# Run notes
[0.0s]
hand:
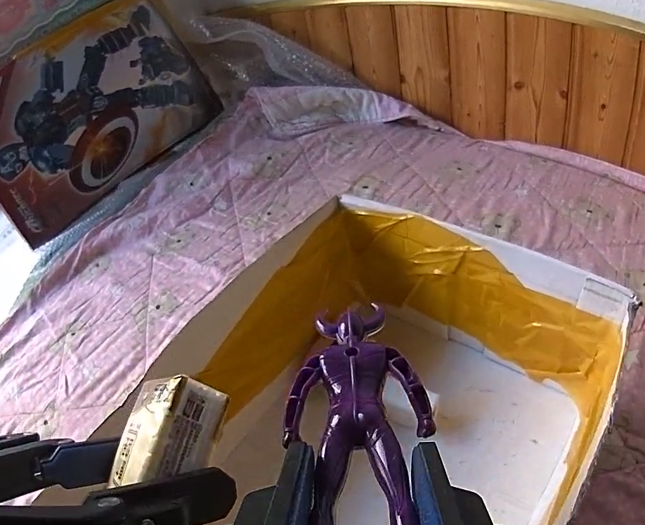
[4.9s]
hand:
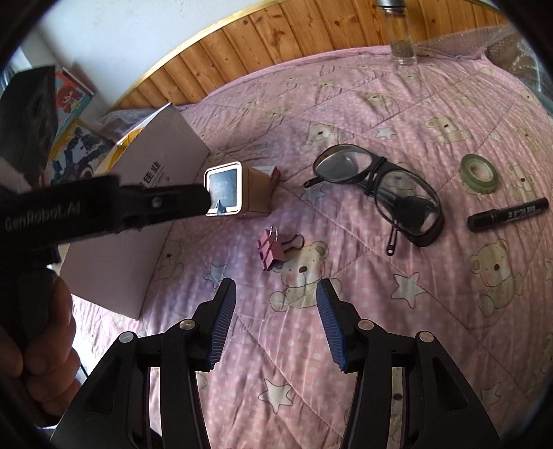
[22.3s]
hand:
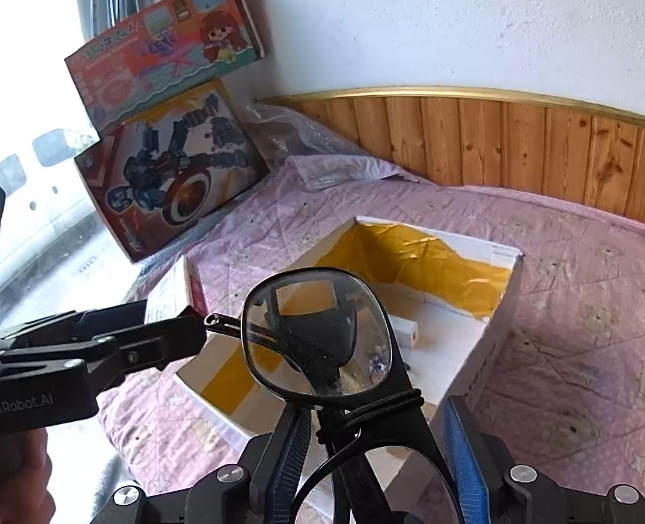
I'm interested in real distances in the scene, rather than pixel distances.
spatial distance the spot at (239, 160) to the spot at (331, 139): 25.3cm
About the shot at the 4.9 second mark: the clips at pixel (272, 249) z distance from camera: 18.3cm
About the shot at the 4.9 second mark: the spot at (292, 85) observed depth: 39.5cm
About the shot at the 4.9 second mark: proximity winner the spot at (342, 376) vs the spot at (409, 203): the spot at (342, 376)
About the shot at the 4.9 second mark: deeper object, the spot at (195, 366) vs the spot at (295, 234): the spot at (295, 234)
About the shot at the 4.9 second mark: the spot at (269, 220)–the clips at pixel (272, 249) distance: 4.3cm
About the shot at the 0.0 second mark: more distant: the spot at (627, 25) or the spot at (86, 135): the spot at (86, 135)
